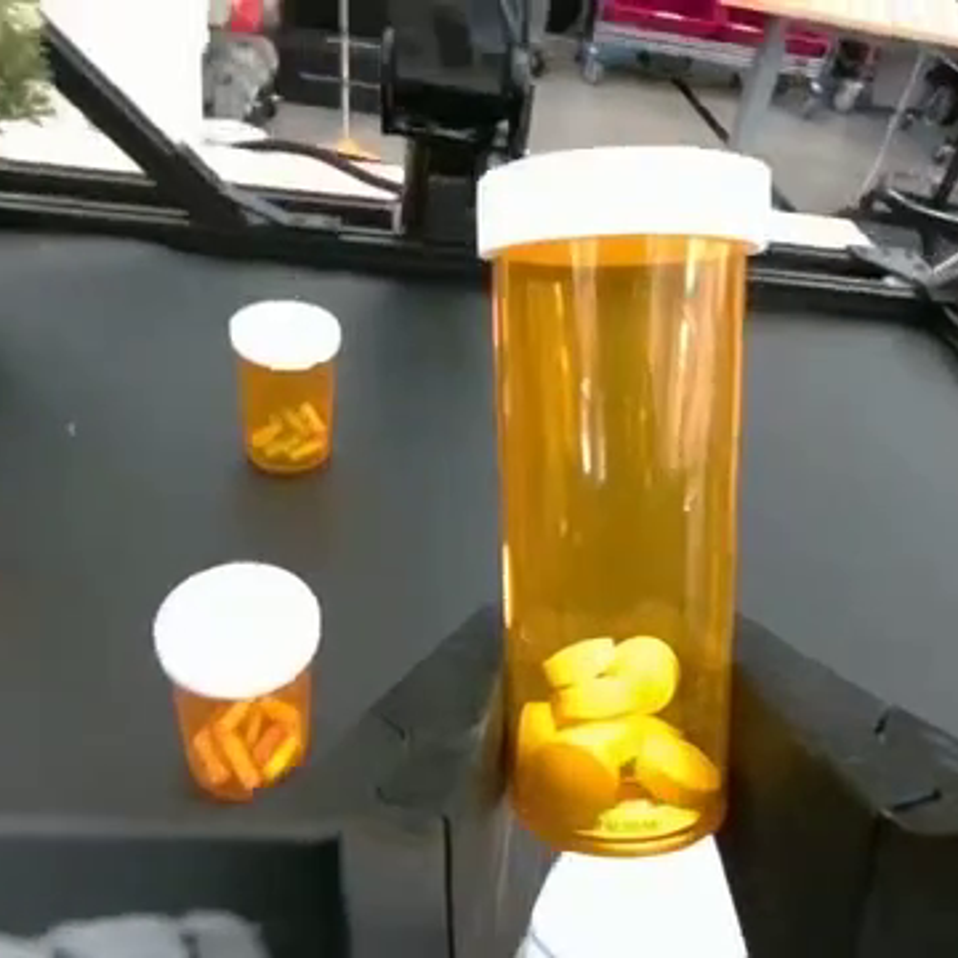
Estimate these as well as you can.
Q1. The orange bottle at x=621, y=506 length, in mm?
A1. 63mm

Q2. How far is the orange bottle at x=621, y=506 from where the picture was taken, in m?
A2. 0.079m

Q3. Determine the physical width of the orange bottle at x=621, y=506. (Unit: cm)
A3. 2.3cm

